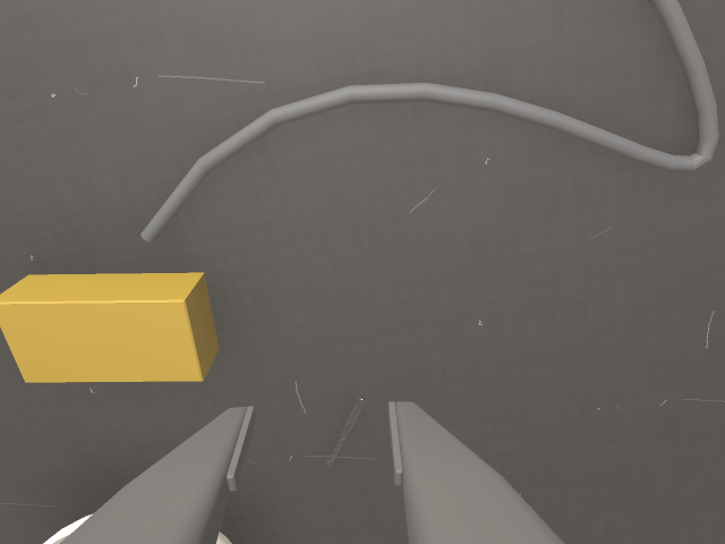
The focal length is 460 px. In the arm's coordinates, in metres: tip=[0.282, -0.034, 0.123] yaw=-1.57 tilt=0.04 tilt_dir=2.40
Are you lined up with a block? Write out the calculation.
Block: pixel (110, 328)
Going straight down, the gripper lands at: (342, 248)
Offset right in the picture ≈ -0.089 m
Offset up in the picture ≈ -0.020 m
Picture right, in the arm's axes = (cos(yaw), sin(yaw)) = (cos(-1.57), sin(-1.57)) = (0.001, -1.000)
Picture up, in the arm's axes = (-sin(yaw), cos(yaw)) = (1.000, 0.001)
Move = offset right * picture right + offset up * picture up = -0.089 * (0.001, -1.000) + (-0.020) * (1.000, 0.001) = (-0.020, 0.089) m
Goal = tip + move = (0.282, -0.034) + (-0.020, 0.089) = (0.262, 0.055) m
Length of the move = sqrt((-0.020)^2 + 0.089^2) = 0.091 m
Lined up (within 0.02 m)? 0.091 >= 0.02, so no
